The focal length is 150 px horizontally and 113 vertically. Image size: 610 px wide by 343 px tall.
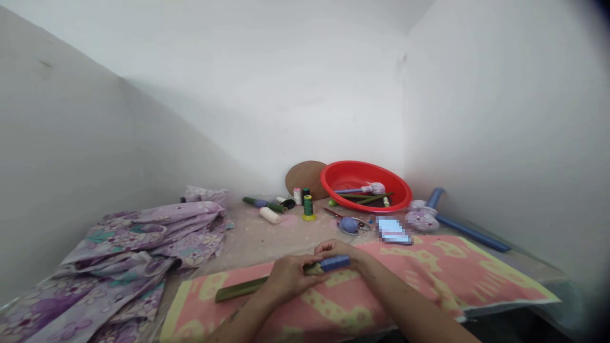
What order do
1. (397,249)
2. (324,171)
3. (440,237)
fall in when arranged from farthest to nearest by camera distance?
(324,171), (440,237), (397,249)

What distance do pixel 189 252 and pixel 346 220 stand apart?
466 mm

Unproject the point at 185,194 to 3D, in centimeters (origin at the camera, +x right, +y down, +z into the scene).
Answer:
(-41.4, 11.7, 54.0)

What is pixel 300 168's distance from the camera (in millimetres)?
791

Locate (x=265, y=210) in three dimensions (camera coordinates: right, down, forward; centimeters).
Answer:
(-14.5, 23.0, 63.3)

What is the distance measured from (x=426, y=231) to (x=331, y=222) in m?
0.303

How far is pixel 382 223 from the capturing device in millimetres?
526

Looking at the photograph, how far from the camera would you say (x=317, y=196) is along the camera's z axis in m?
0.850

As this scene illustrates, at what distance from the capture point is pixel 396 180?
70.4cm

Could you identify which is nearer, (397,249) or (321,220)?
(397,249)

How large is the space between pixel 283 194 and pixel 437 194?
2.223 ft

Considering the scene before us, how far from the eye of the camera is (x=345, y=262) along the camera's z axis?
0.305 meters

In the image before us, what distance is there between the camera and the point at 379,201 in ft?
2.256

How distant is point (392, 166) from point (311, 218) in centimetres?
64.4

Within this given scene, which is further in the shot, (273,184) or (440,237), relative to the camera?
(273,184)

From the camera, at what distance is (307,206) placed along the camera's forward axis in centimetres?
60.3

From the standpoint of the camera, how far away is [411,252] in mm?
390

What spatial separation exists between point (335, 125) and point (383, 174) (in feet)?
1.413

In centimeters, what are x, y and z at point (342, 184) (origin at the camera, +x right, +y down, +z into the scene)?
(24.2, 10.9, 85.4)

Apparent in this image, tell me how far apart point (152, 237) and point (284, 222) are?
385 mm

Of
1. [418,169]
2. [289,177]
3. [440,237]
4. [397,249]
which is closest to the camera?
[397,249]

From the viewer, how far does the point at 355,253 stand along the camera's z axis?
0.340 meters
